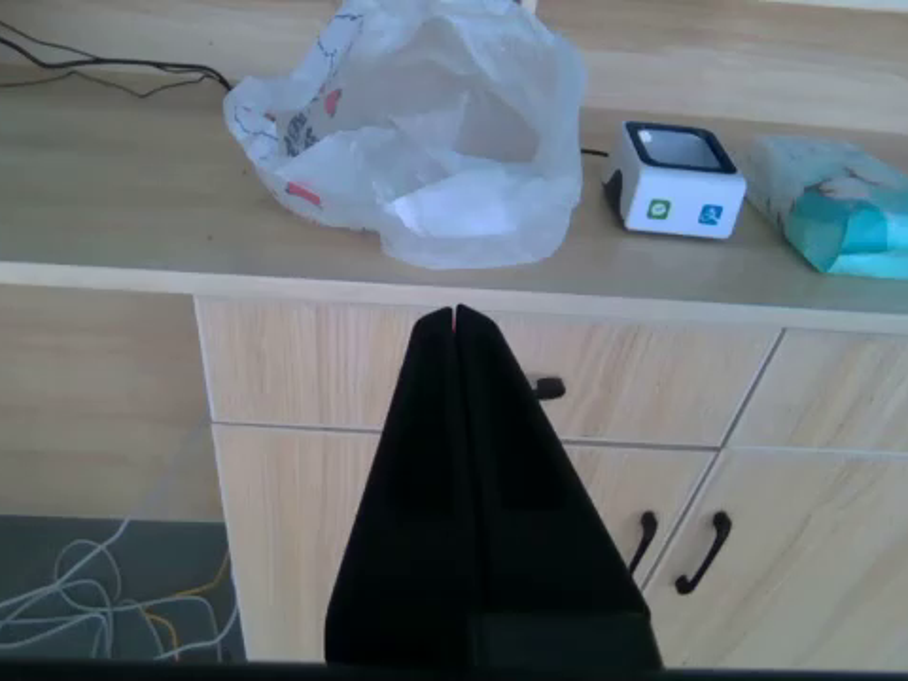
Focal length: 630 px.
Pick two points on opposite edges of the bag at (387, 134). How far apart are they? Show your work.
True size ≈ 24.8 cm
Endpoints: (233, 134), (577, 134)
Apparent size = 577 − 233 = 344 px
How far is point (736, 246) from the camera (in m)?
0.54
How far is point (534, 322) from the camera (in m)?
0.47
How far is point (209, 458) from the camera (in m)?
1.22
